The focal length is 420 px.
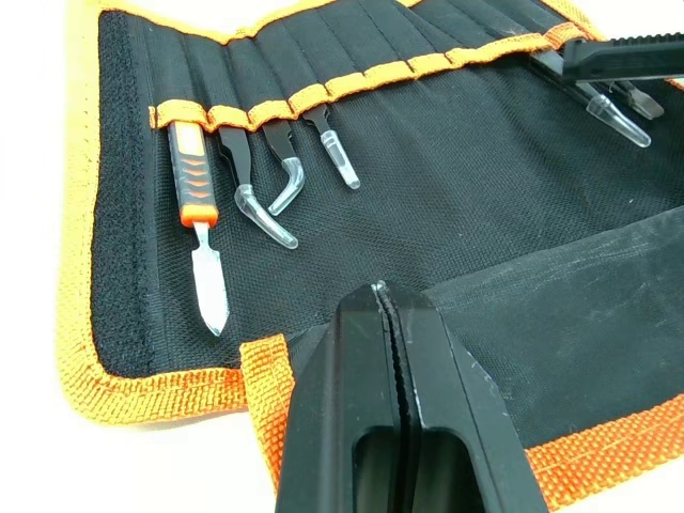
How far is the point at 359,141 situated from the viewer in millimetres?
140

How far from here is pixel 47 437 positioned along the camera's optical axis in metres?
0.09

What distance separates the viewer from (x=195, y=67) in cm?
16.5

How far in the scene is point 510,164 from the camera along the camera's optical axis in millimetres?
133

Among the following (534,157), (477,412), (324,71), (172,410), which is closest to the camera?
(477,412)

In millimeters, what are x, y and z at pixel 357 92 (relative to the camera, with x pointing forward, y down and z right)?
(159, -61, 6)

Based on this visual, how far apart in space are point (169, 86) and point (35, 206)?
0.06 metres

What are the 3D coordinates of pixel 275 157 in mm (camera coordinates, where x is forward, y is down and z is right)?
(142, -33, -22)

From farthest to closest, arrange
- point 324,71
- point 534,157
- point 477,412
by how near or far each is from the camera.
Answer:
point 324,71 → point 534,157 → point 477,412

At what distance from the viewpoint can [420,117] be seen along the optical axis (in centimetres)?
14.6

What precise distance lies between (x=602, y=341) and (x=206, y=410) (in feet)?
0.30

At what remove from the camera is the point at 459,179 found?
12.8cm

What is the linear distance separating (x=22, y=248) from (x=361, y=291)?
97 mm

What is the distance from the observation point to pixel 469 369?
68 millimetres

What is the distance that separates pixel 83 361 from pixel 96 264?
0.083 feet

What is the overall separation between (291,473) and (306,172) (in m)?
0.10

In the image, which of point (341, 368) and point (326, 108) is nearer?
point (341, 368)

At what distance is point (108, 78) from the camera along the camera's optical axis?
0.15 m

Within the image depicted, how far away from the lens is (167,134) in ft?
0.45

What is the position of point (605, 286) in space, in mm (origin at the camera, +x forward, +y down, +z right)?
(108, 8, 69)

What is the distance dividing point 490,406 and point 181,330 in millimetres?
71

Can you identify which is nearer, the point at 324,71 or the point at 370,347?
the point at 370,347

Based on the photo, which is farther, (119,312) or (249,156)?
(249,156)
